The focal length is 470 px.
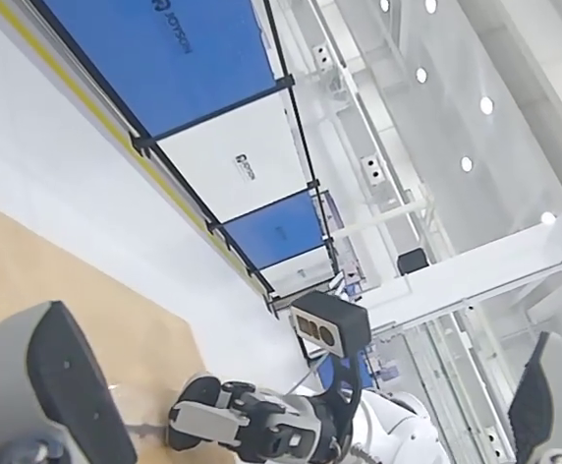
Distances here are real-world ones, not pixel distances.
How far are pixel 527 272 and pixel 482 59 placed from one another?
2.687 meters

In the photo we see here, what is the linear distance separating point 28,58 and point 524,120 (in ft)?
17.258

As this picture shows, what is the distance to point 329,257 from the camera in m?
6.033

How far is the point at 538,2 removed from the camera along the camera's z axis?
17.481 ft

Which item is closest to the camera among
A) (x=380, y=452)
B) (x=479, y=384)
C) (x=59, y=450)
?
(x=59, y=450)

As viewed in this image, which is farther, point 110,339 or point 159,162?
point 159,162

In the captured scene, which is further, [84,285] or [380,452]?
[380,452]

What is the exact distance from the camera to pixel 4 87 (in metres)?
2.039

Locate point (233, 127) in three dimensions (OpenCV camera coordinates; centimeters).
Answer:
(-34.2, -75.6, 362.4)

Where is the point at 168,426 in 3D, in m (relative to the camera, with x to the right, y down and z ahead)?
(-0.081, 0.138, 0.321)

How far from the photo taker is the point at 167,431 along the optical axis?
32.0 cm

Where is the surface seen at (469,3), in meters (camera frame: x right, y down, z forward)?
(2.300, -2.788, 6.086)

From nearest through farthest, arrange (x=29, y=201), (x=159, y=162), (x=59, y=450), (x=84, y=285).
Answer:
(x=59, y=450)
(x=84, y=285)
(x=29, y=201)
(x=159, y=162)

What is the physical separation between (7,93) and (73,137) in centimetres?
46.0

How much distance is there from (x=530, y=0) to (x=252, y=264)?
4219 millimetres

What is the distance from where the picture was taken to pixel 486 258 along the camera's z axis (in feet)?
17.541

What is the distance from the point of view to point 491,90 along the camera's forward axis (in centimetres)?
593.8

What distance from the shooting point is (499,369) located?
6.744m

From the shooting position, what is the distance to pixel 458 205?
6875mm

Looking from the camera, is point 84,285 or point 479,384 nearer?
point 84,285

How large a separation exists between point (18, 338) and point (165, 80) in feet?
10.428

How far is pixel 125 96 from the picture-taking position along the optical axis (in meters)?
3.073

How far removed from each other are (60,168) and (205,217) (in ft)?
7.653
